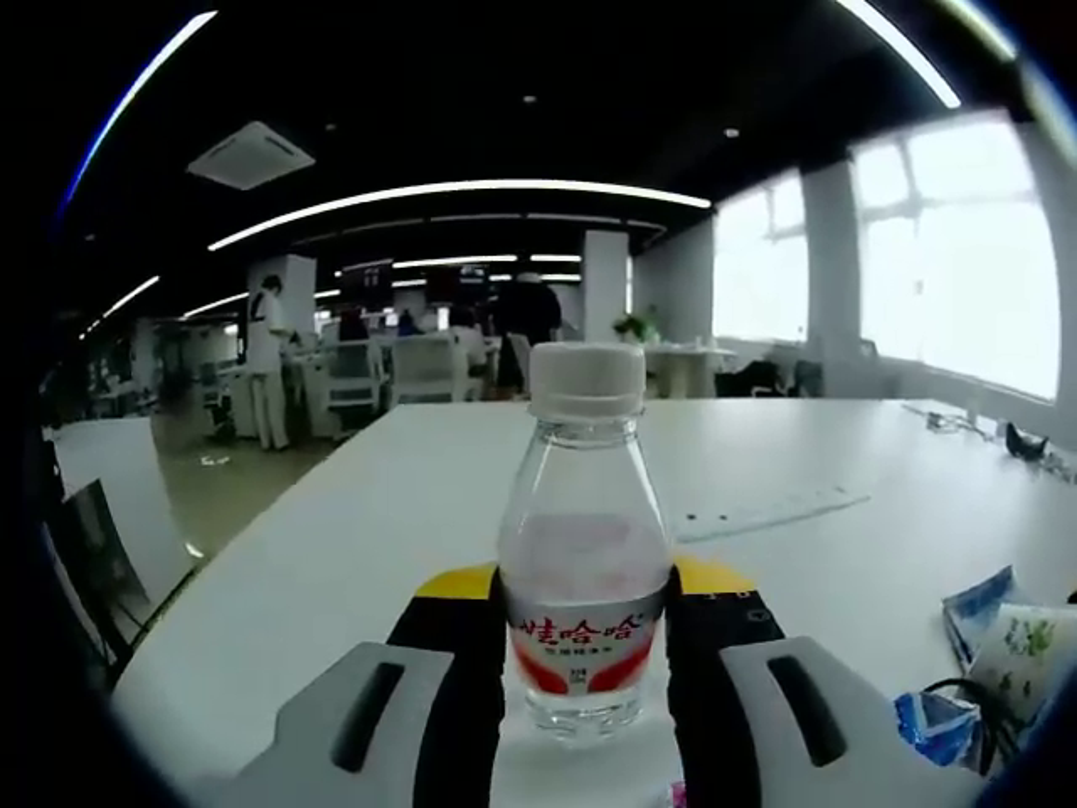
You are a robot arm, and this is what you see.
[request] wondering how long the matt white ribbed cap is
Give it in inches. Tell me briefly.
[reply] The estimated length of the matt white ribbed cap is 1.2 inches.
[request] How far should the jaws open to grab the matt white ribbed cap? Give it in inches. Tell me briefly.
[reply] The width of the matt white ribbed cap is 0.7 inches.
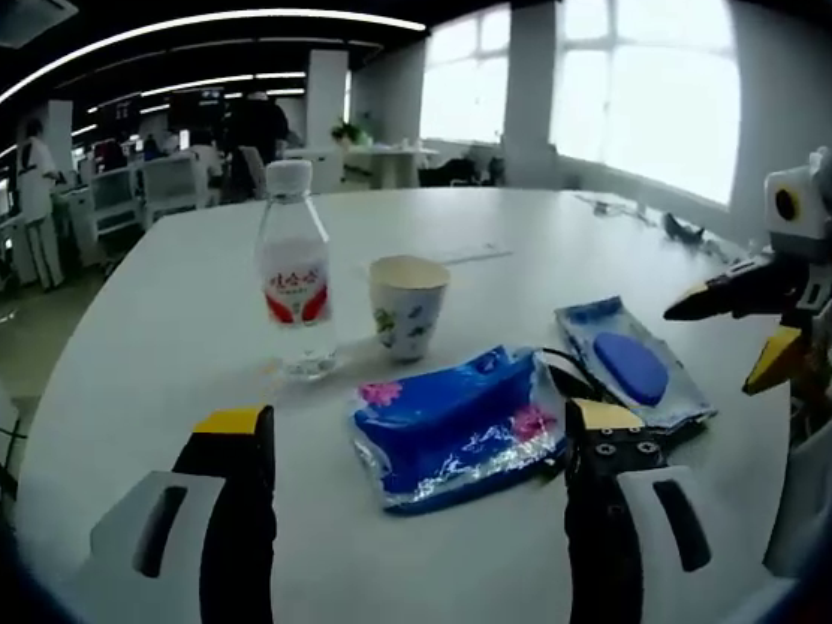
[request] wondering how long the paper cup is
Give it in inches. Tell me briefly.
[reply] The estimated length of the paper cup is 3.8 inches.
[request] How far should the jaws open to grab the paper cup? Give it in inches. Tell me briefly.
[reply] The width of the paper cup is 2.2 inches.
